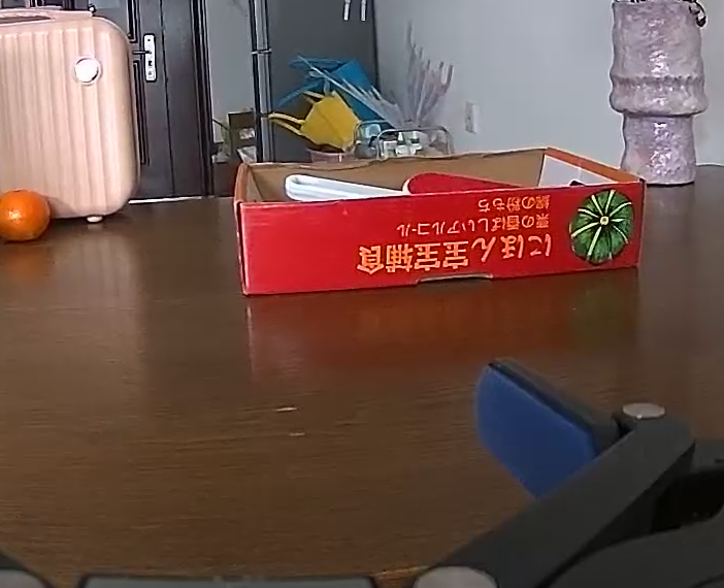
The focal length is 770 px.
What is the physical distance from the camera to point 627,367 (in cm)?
42.3

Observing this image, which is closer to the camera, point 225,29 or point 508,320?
point 508,320

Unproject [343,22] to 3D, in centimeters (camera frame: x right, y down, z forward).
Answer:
(-6.3, -121.6, 332.6)

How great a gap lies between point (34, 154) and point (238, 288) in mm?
372

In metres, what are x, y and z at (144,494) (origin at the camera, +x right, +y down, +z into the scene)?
(-0.088, 0.087, 0.310)

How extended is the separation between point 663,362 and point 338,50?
3.159 meters

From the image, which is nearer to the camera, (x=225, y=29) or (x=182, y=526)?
(x=182, y=526)

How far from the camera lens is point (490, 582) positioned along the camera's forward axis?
2.67 inches

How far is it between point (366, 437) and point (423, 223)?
0.246 meters

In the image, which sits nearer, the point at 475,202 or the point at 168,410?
the point at 168,410

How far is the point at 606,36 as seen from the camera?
1.449 meters

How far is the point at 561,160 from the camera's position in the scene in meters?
0.759

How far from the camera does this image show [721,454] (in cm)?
9.5

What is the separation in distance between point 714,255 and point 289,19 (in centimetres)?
297.0

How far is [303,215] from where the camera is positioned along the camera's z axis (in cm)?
55.6

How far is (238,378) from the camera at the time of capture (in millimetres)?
430

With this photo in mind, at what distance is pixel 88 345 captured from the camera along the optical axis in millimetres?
476
